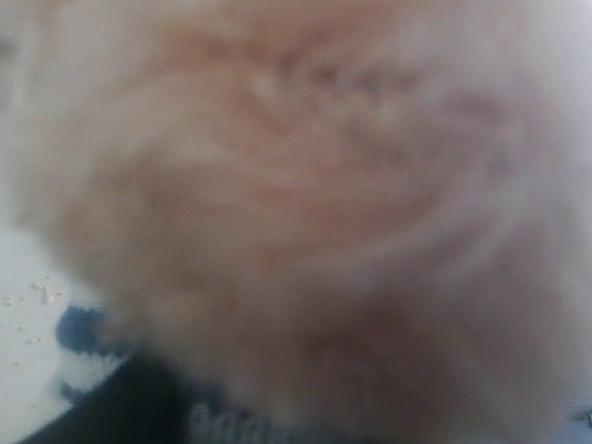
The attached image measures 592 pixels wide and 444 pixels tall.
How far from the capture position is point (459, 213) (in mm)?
82

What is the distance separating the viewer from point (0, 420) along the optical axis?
0.253 metres

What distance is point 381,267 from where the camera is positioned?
0.082 metres

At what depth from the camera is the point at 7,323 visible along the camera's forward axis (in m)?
0.273

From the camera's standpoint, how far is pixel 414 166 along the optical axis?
0.267ft

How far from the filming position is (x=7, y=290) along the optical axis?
0.920 ft

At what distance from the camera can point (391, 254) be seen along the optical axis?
0.082m

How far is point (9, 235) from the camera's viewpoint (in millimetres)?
293
